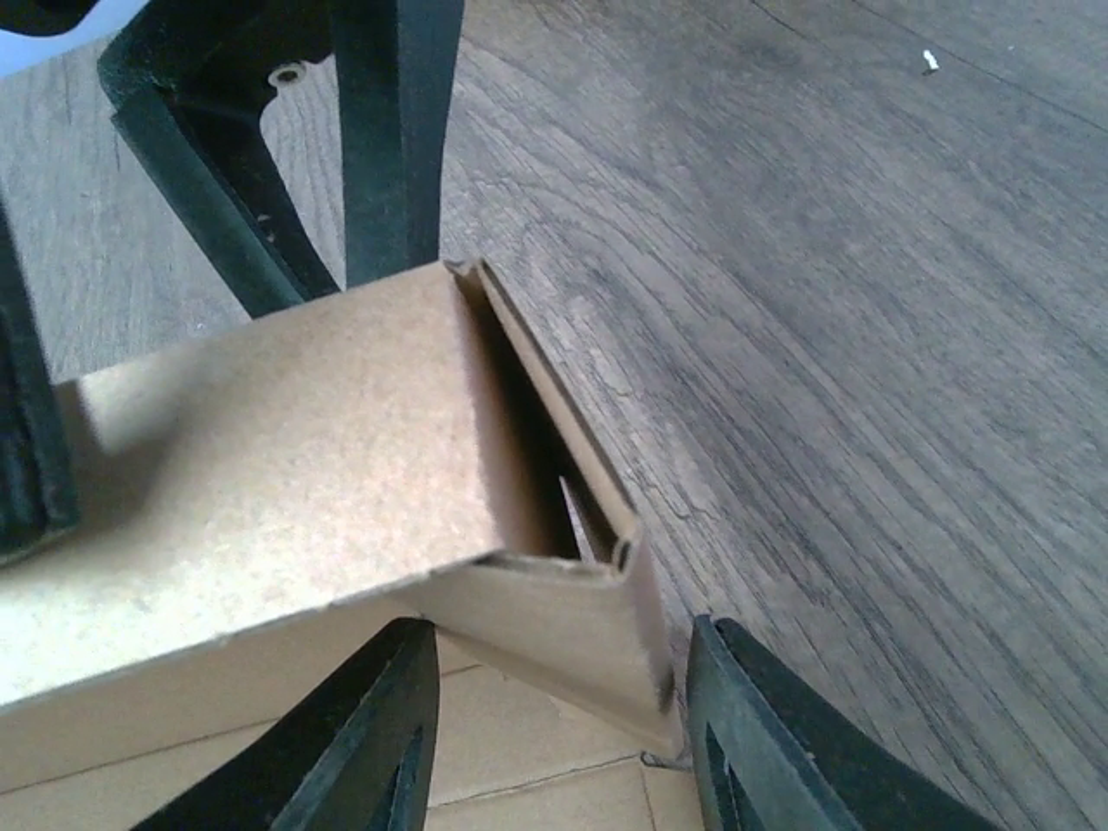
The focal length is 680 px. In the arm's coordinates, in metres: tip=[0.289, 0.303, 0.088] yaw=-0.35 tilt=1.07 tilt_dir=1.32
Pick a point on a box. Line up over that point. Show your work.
Box: at (324, 471)
Going straight down, the gripper lands at: (561, 659)
Offset right in the picture ≈ -0.008 m
Offset up in the picture ≈ -0.002 m
Picture right, in the arm's axes = (cos(yaw), sin(yaw)) = (cos(-0.35), sin(-0.35)) = (0.939, -0.343)
Picture up, in the arm's axes = (-sin(yaw), cos(yaw)) = (0.343, 0.939)
Move = offset right × picture right + offset up × picture up = -0.008 × (0.939, -0.343) + (-0.002) × (0.343, 0.939) = (-0.008, 0.001) m
Target = tip + move = (0.289, 0.303) + (-0.008, 0.001) = (0.281, 0.304) m
Length of the move = √((-0.008)² + 0.001²) = 0.008 m
Lined up before moving (within 0.02 m)? 0.008 < 0.02, so yes
